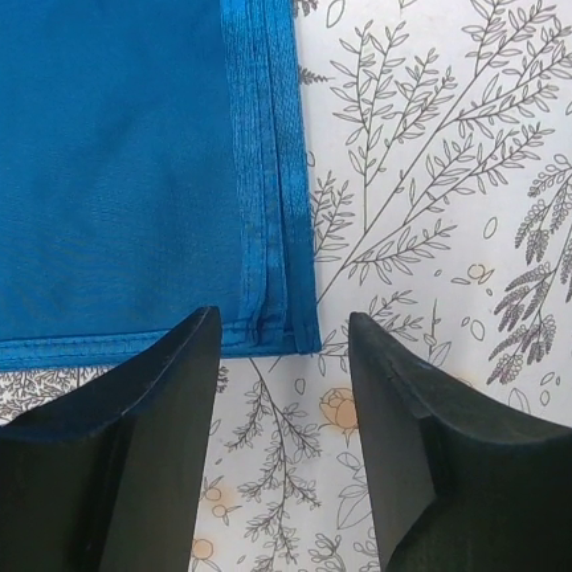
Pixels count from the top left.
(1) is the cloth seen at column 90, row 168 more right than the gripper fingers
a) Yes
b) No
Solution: b
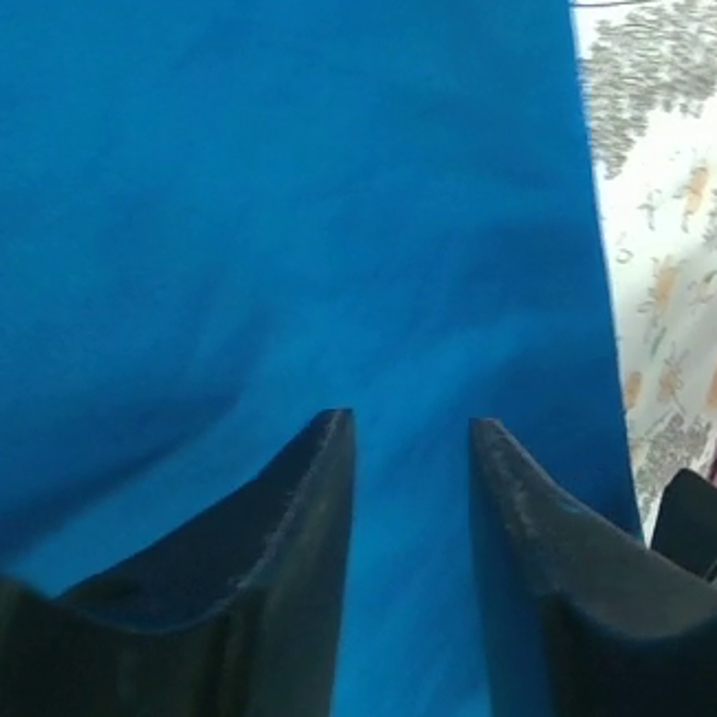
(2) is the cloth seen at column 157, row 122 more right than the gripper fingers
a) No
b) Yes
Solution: a
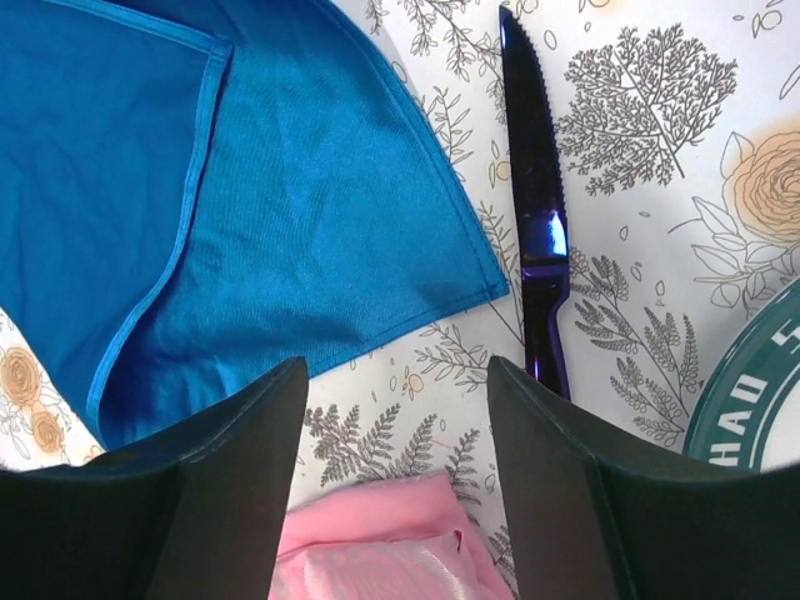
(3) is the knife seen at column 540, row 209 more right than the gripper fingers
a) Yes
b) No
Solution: a
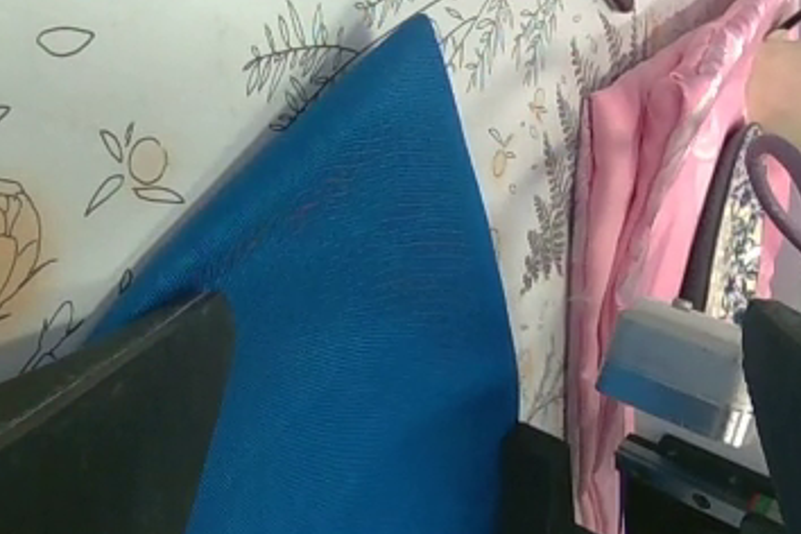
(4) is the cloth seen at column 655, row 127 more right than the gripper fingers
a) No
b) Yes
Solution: b
